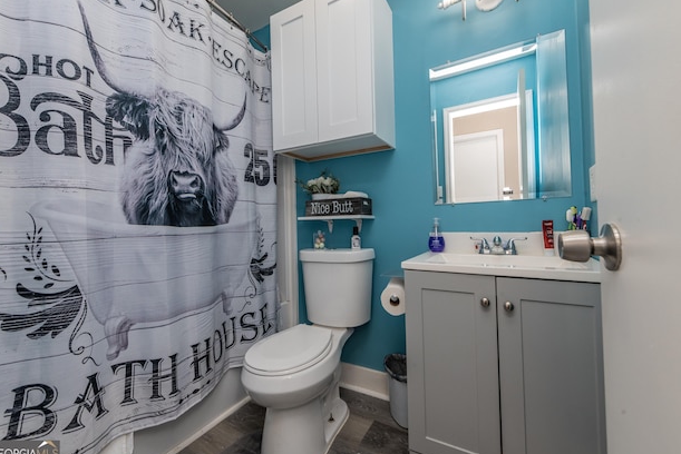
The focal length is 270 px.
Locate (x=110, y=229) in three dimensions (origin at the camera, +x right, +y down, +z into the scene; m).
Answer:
(-0.83, 0.01, 0.98)

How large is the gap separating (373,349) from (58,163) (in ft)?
5.23

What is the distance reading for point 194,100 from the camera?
1.23 metres

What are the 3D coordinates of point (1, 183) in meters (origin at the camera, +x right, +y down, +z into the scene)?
(-0.97, -0.13, 0.78)

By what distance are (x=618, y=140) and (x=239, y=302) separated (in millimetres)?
1507

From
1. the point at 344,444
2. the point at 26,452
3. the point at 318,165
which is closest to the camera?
the point at 26,452

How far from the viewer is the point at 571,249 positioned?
369 mm

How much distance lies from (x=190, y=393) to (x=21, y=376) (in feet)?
1.82

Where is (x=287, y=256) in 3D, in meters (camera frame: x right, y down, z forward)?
(-0.36, 0.20, 1.79)

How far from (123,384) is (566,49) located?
2.22 m

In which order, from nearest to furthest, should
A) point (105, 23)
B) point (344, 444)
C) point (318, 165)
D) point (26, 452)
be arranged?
point (26, 452) < point (105, 23) < point (344, 444) < point (318, 165)

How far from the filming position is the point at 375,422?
133cm

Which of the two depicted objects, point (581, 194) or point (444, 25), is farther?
point (444, 25)

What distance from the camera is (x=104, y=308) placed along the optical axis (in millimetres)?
956

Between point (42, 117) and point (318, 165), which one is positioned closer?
point (42, 117)

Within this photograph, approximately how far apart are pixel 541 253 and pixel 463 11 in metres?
1.21

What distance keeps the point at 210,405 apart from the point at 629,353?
161 cm

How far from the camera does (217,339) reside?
1.33 metres

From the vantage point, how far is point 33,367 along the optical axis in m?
0.81

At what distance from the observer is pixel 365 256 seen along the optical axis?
4.71 ft

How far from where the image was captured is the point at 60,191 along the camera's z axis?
0.86m

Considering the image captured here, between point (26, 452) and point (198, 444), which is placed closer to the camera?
point (26, 452)

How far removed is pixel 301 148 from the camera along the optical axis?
1491mm
